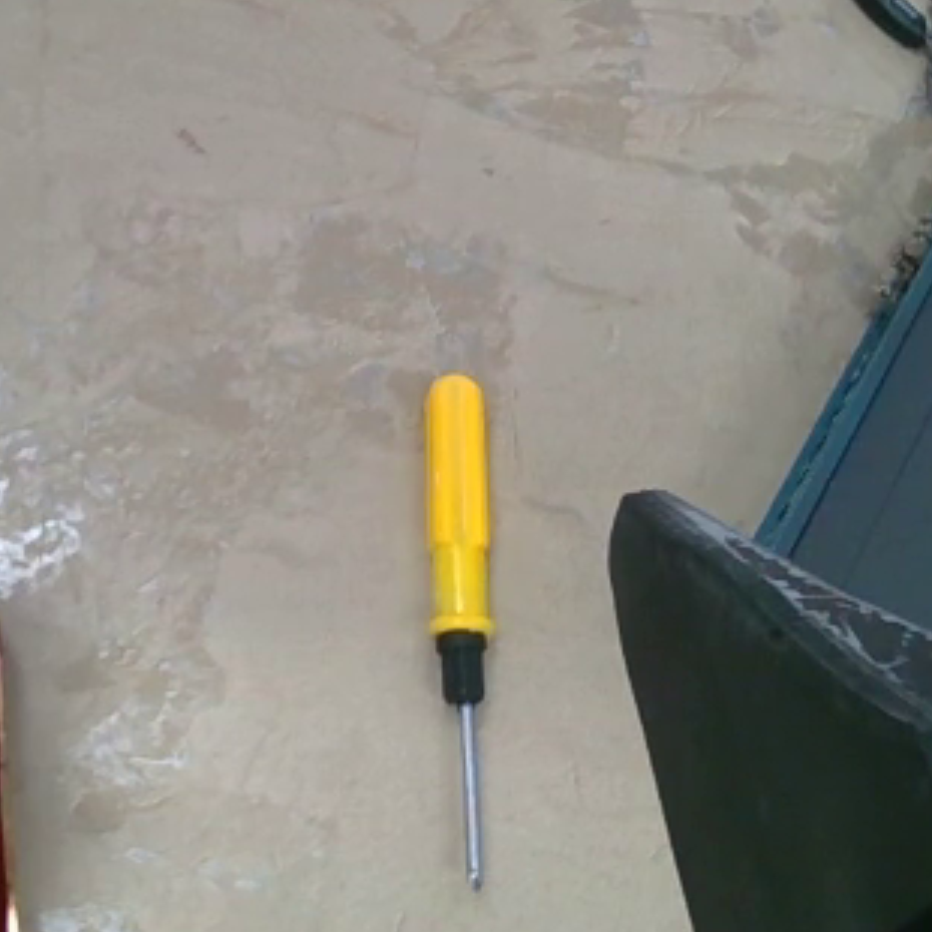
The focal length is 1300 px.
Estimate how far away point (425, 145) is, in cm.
45.8
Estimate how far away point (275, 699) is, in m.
0.367
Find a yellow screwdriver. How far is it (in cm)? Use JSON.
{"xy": [455, 404], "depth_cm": 39.7}
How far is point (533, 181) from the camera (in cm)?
45.5
